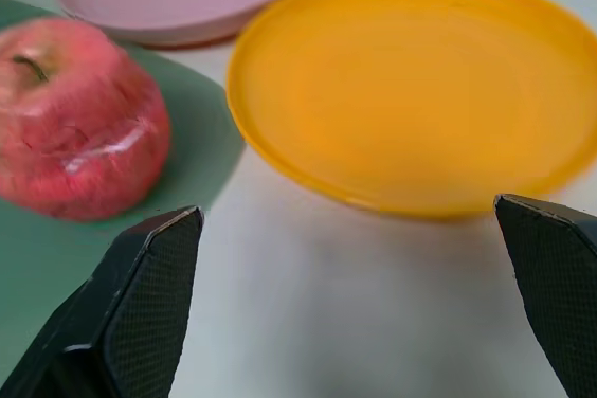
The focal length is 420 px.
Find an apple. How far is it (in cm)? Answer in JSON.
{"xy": [73, 129], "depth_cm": 14.5}
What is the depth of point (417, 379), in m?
0.141
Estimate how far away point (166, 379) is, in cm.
7.4
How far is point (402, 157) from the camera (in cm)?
20.1
